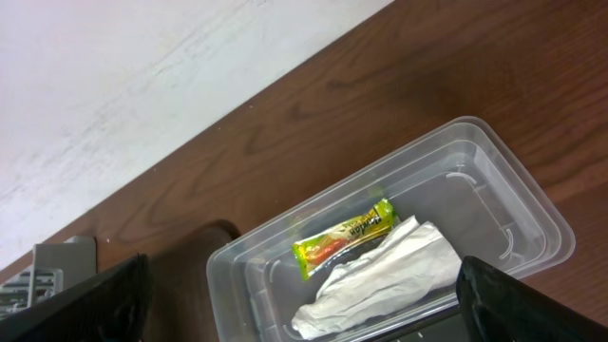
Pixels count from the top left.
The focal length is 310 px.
Q1. Is the white napkin @ column 380, row 279 located on the left relative to the gripper in this image?
A1. no

Q2. Which way is the yellow-green wrapper @ column 344, row 238, left or right of the gripper jaws?
A2. right

Q3. Estimate how far from the lens the white napkin @ column 380, row 279 is.
A3. approximately 32.9 cm

Q4. Looking down the gripper's axis, how far ahead of the tips is the yellow-green wrapper @ column 344, row 238?
A4. approximately 22.1 cm

